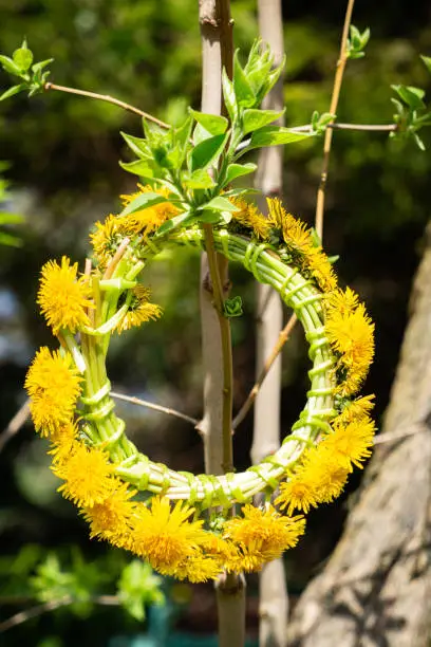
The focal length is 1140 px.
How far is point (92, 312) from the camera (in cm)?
62.1
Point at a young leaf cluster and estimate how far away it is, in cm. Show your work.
Position in the image: (210, 147)
Opposite edges: (130, 213), (282, 65)
Size in the image = √((282 − 130)² + (213 − 65)²) = 212 px
Actual size ≈ 10.5 cm
Depth = focal length × actual size / size in the image = 1140 × 10.5 / 212 = 56.5 cm
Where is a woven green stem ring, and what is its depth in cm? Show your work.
Position in the image: (293, 442)
Opposite edges: (143, 491), (278, 256)
Size in the image = √((278 − 143)² + (491 − 256)²) = 271 px
Actual size ≈ 14.9 cm
Depth = focal length × actual size / size in the image = 1140 × 14.9 / 271 = 62.7 cm
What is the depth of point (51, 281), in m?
0.604
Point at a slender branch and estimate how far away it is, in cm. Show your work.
Position in the image: (225, 351)
Opposite edges: (210, 226), (231, 469)
Size in the image = √((231 − 210)² + (469 − 226)²) = 244 px
Actual size ≈ 14.3 cm
Depth = focal length × actual size / size in the image = 1140 × 14.3 / 244 = 66.8 cm
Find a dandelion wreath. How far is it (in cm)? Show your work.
Position in the image: (158, 491)
Opposite edges: (162, 189), (219, 573)
Size in the image = √((219 − 162)² + (573 − 189)²) = 388 px
Actual size ≈ 21.1 cm
Depth = focal length × actual size / size in the image = 1140 × 21.1 / 388 = 62.0 cm
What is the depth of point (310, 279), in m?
0.647
